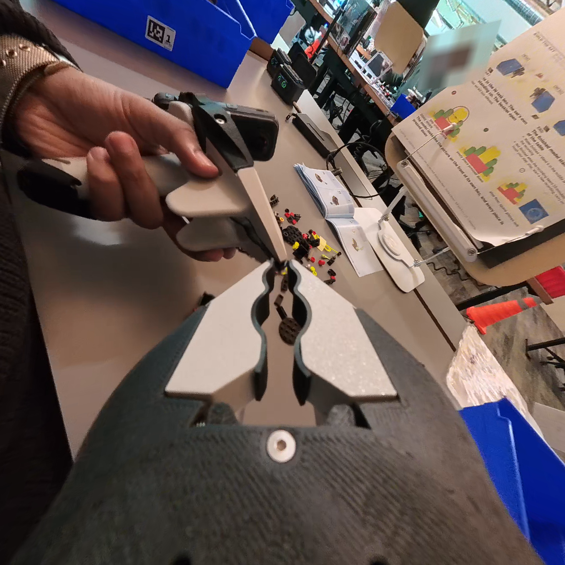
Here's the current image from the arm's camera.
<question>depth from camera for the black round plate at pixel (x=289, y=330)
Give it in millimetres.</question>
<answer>Its depth is about 279 mm.</answer>
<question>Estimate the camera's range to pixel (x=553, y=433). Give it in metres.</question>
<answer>1.781 m, roughly.</answer>
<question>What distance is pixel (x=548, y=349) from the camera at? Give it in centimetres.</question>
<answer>Pixel (x=548, y=349) sits about 368.5 cm away.</answer>
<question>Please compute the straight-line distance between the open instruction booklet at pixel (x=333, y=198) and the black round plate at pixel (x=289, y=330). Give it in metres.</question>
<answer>Just about 0.321 m.</answer>
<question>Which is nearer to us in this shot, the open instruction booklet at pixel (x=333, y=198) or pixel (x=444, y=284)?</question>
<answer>Should be the open instruction booklet at pixel (x=333, y=198).</answer>
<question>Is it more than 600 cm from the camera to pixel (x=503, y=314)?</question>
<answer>no</answer>
